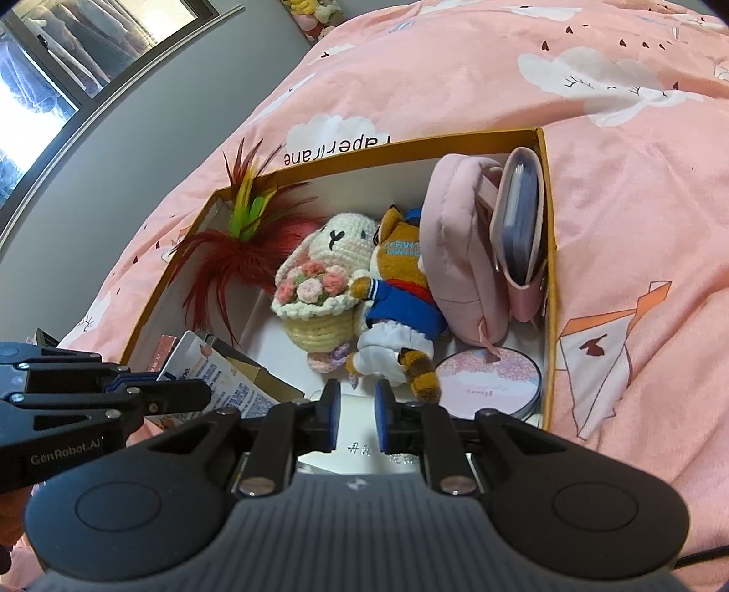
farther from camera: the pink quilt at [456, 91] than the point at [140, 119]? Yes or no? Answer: No
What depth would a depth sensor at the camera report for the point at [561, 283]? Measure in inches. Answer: 8.0 inches
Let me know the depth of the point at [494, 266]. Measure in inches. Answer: 6.7 inches
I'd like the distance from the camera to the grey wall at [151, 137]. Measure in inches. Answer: 42.9 inches
